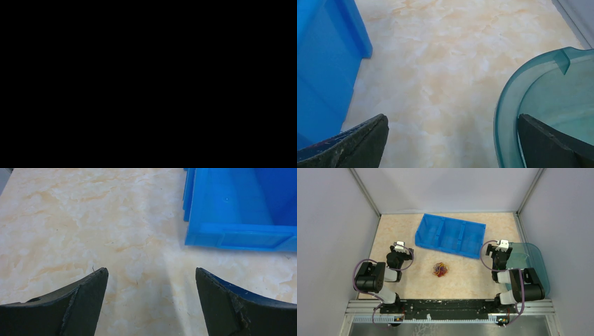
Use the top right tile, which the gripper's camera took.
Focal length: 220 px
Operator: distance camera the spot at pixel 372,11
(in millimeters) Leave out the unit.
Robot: 320
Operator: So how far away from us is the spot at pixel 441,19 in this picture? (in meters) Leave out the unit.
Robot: 0.313
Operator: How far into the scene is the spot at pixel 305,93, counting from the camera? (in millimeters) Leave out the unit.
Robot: 161
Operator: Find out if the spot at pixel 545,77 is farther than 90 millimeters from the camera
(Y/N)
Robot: Y.
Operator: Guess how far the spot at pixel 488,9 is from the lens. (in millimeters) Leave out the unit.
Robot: 325
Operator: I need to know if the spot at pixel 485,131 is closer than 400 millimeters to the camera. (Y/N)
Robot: Y.
